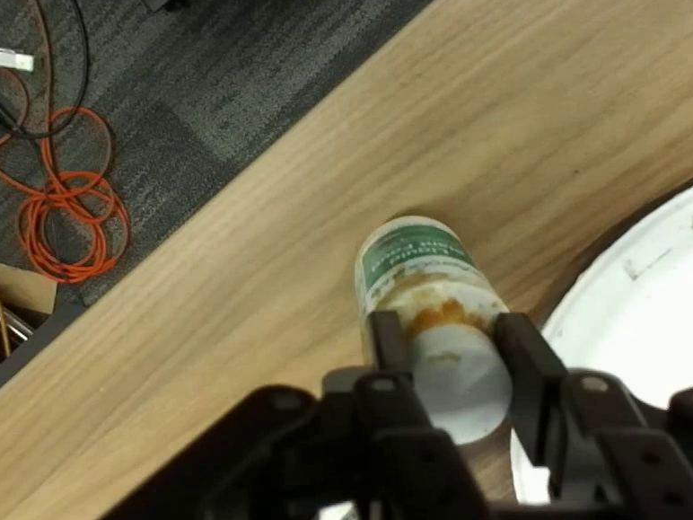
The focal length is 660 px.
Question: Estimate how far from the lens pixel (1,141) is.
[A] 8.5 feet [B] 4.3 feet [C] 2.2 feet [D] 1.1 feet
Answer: B

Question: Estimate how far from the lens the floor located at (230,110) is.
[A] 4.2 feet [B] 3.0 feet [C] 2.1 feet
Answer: A

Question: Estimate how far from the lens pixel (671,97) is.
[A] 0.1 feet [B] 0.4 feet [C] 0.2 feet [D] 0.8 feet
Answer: D

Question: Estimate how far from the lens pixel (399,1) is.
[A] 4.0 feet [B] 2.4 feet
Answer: A

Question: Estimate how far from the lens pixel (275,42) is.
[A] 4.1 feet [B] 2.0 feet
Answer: A

